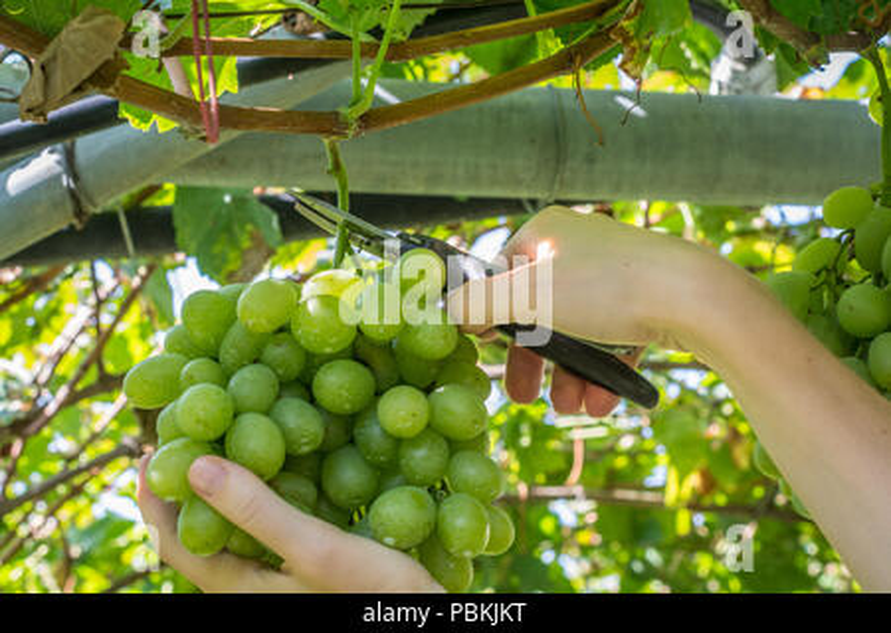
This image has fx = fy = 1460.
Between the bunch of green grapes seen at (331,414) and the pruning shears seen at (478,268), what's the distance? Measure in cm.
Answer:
The pruning shears seen at (478,268) lies at a distance from the bunch of green grapes seen at (331,414) of about 9.3 centimeters.
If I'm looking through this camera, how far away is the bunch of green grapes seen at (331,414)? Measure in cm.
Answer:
The distance from the camera to the bunch of green grapes seen at (331,414) is 61.9 centimeters.
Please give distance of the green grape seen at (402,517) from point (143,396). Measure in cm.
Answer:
The real-world distance between the green grape seen at (402,517) and point (143,396) is approximately 13.5 centimeters.
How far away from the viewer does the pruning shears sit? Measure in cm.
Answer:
The camera sees the pruning shears at a depth of 64.6 centimeters.
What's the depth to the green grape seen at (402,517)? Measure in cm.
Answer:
From where the picture was taken, the green grape seen at (402,517) is about 57.3 centimeters away.
